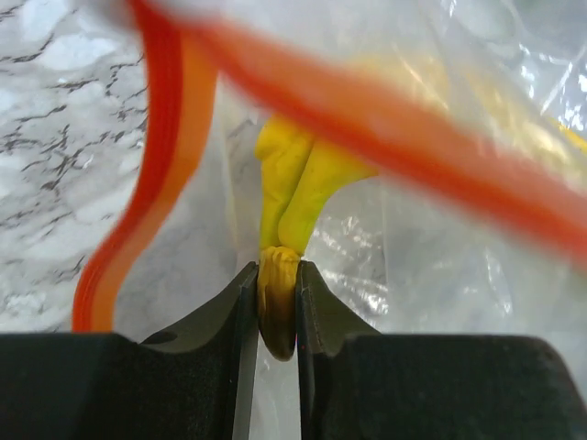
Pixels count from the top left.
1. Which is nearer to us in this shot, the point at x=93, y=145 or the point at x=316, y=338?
point at x=316, y=338
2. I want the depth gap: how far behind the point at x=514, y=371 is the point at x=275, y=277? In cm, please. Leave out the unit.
9.6
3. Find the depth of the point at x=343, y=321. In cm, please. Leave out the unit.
8.4
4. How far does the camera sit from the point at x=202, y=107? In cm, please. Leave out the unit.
16.4
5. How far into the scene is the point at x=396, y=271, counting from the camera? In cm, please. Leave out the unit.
22.1
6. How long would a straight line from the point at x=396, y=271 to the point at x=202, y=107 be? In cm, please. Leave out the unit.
14.5
